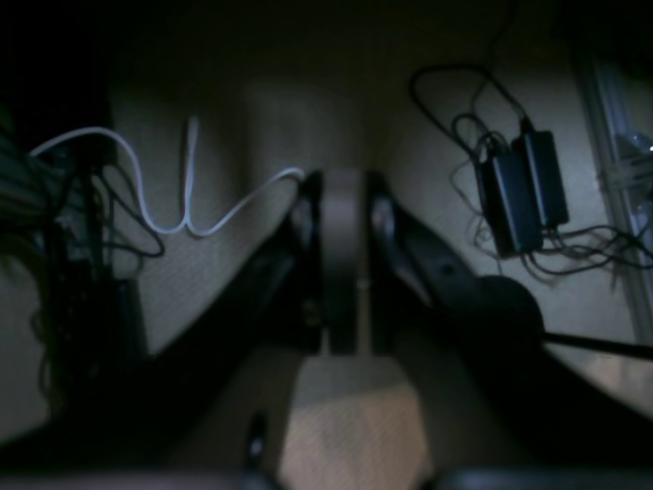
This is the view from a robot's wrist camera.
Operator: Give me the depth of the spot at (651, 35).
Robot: ~39.2 inches
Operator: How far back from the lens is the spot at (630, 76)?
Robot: ~38.3 inches
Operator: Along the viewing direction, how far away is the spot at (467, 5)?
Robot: ~36.4 inches
